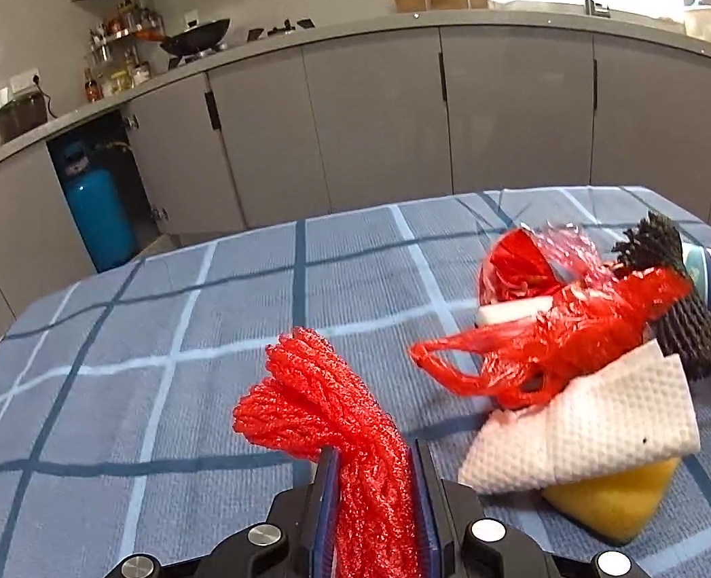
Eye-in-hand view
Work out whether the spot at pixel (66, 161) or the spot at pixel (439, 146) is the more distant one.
the spot at pixel (66, 161)
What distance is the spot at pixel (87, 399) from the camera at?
0.275 m
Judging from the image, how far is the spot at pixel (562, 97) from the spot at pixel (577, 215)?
0.803 m
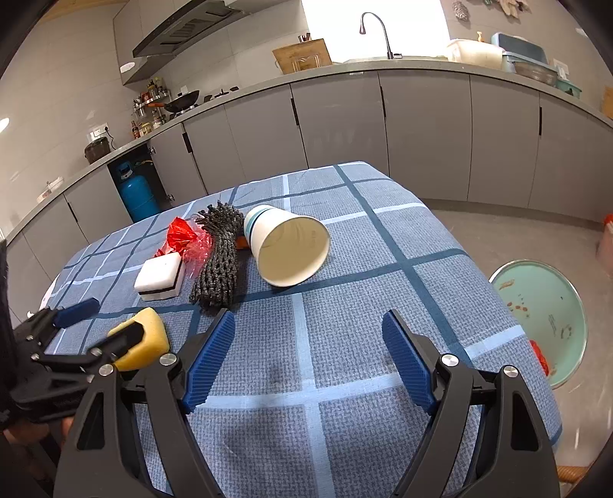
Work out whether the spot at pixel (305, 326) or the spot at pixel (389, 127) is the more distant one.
the spot at pixel (389, 127)
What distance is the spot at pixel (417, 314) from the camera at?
0.164 m
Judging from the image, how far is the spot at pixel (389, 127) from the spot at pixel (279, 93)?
0.556 m
